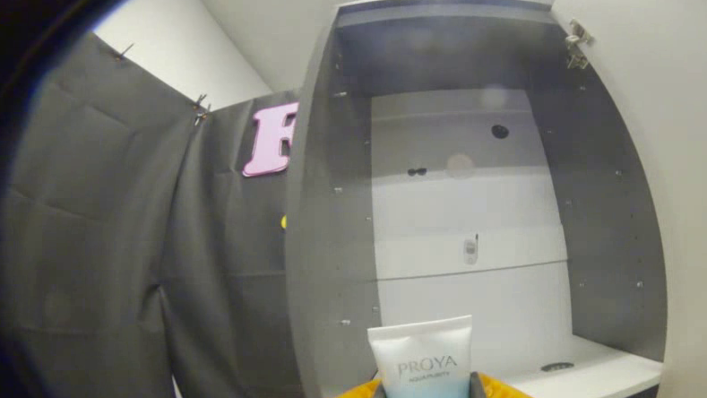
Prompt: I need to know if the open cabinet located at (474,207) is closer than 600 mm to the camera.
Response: Yes

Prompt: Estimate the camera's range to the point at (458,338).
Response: 108 mm.

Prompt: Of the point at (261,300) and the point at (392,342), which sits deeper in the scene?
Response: the point at (261,300)

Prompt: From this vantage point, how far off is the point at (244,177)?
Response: Depth: 772 mm.

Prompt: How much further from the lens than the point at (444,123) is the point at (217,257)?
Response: It's 282 mm deeper.

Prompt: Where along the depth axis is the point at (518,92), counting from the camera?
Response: Estimated at 430 mm.

